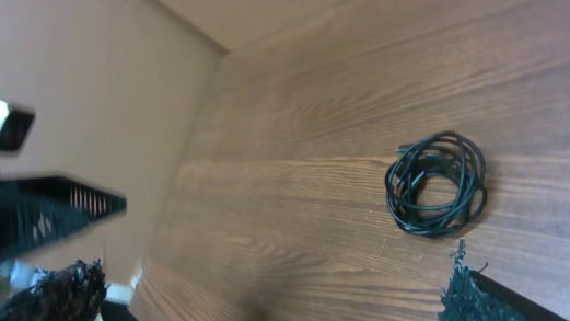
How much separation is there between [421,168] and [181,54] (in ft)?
2.87

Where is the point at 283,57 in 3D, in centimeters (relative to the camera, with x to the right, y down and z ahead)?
(-0.3, -25.0, 85.9)

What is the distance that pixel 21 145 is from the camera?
30.5 centimetres

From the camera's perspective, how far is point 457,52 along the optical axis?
0.51 meters

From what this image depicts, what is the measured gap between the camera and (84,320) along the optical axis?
0.09m

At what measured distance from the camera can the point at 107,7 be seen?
940mm

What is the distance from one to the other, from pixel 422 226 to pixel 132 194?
821 mm

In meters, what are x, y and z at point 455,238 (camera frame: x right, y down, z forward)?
(0.196, 0.089, 0.413)

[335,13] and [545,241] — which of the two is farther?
[335,13]

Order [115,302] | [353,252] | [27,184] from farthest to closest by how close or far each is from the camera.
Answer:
1. [115,302]
2. [353,252]
3. [27,184]

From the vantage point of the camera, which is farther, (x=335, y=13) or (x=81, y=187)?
(x=335, y=13)

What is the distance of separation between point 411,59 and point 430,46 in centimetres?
3.2

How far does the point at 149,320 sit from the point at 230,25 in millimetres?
798

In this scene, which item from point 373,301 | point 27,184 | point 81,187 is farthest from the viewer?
point 373,301

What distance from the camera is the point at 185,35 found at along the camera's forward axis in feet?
3.60

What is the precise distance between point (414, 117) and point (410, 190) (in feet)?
0.41

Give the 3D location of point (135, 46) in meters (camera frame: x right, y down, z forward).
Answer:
(-0.427, -0.324, 0.992)

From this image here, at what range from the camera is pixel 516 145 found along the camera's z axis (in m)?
0.40

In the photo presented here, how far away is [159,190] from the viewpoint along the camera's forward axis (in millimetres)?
1037

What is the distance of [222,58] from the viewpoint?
1.15 meters

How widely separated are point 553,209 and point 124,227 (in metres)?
0.95

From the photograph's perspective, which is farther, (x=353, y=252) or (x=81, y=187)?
(x=353, y=252)

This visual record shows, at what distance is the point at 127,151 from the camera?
979 millimetres
